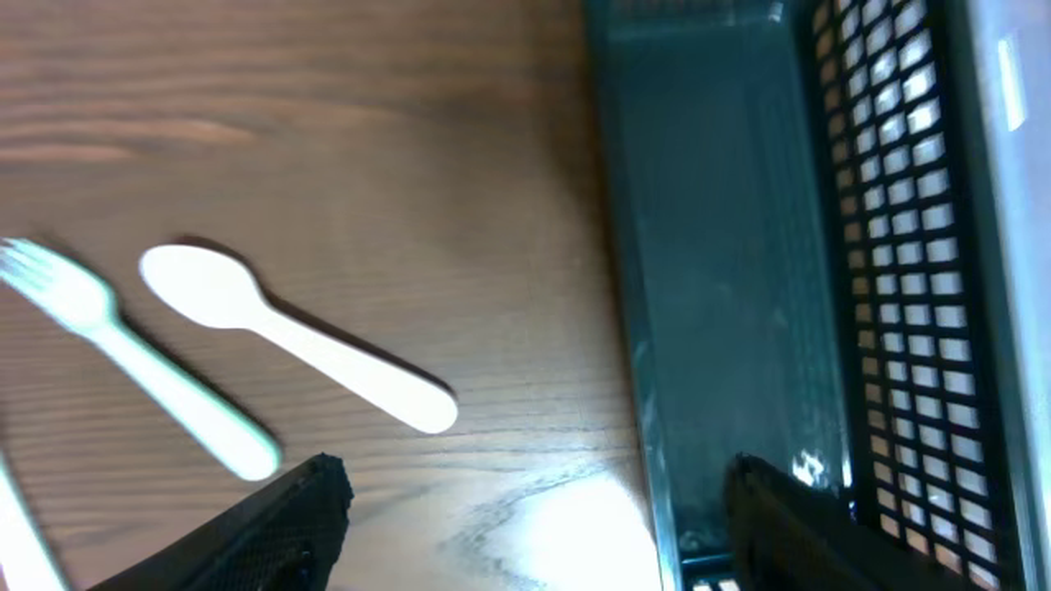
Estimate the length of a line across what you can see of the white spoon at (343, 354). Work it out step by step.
Actual size: about 17.2 cm
Edges: (143, 254), (456, 411)
Size in the image = sqrt((456 - 143)^2 + (411 - 254)^2) = 350 px
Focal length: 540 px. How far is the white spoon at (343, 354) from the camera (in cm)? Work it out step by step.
Distance from the camera = focal length * actual size / size in the image = 540 * 17.2 / 350 = 26.5 cm
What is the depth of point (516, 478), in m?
0.263
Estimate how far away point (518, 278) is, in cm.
26.2
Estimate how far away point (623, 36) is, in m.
0.256
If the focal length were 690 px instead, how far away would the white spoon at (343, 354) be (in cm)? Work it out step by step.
Distance from the camera = focal length * actual size / size in the image = 690 * 17.2 / 350 = 33.9 cm
